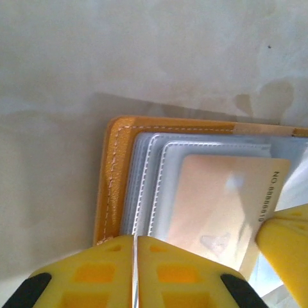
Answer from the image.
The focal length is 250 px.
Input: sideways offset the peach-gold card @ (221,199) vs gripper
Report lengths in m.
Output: 0.035m right
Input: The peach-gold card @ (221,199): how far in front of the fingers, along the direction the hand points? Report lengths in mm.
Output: approximately 15mm
